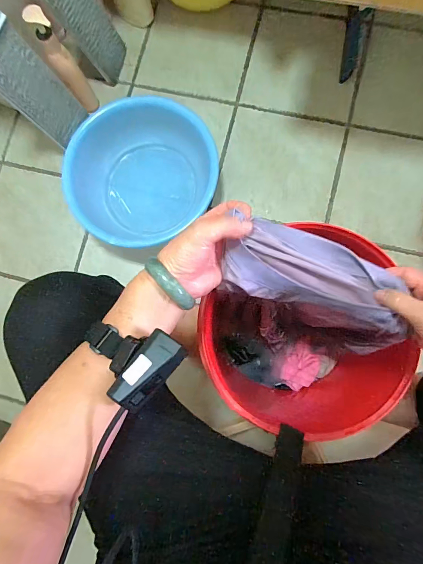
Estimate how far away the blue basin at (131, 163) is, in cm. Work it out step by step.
Endpoints: (62, 172), (218, 172)
Real size ~ 39.3 cm
Apparent size = 218 - 62 = 156 px
Focal length ~ 320 px
Depth = focal length * real size / apparent size = 320 * 39.3 / 156 = 80.6 cm
